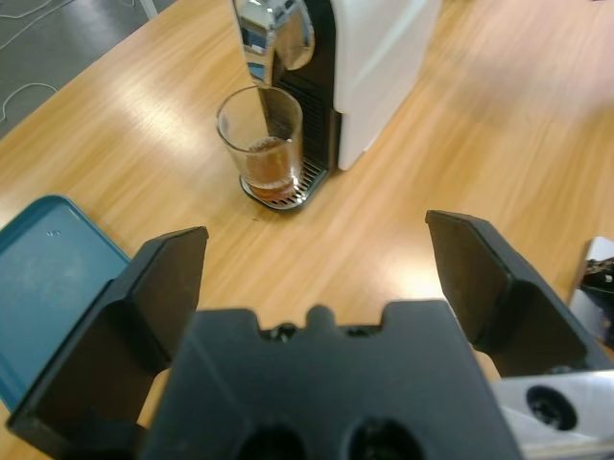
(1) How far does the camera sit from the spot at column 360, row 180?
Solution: 13.6 inches
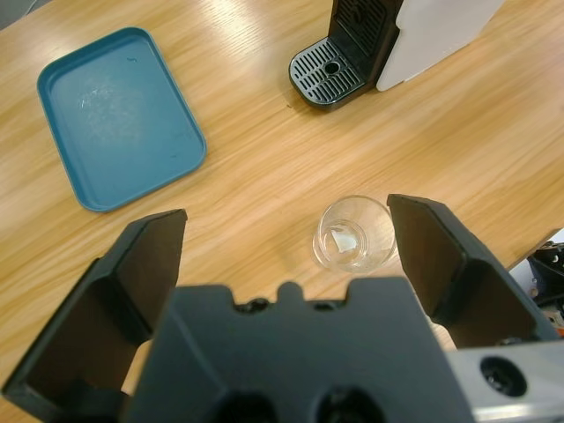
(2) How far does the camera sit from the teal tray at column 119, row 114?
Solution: 13.7 inches
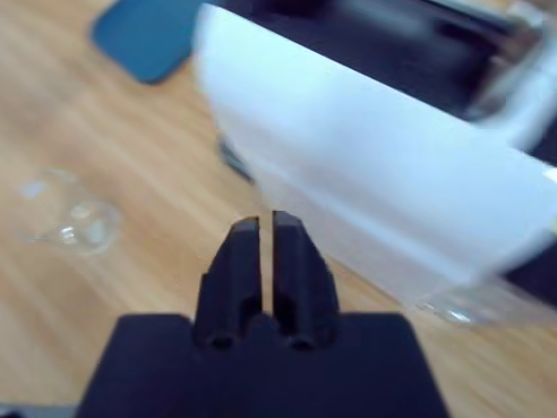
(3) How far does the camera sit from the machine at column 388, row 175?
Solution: 6.2 inches
